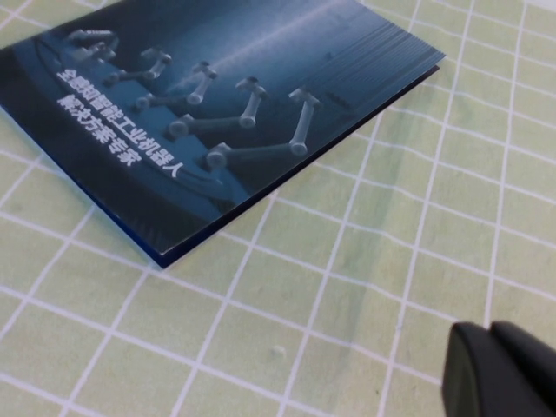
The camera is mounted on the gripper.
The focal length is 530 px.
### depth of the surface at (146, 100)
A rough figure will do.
14in

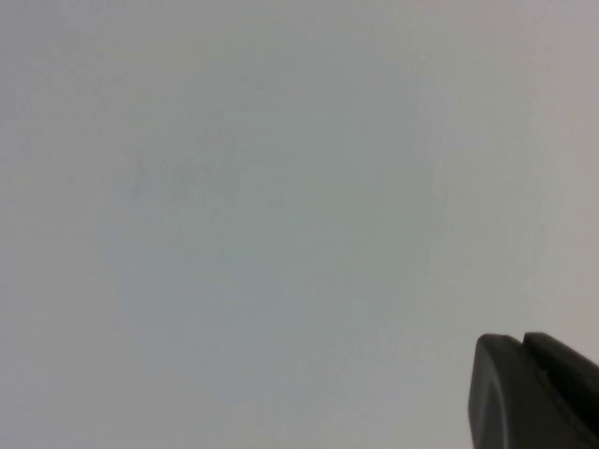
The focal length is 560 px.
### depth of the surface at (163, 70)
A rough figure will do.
15in

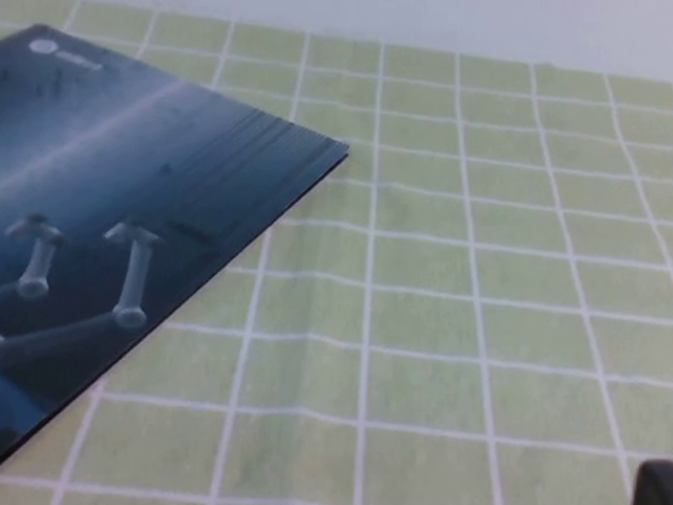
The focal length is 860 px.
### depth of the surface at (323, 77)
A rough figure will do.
20in

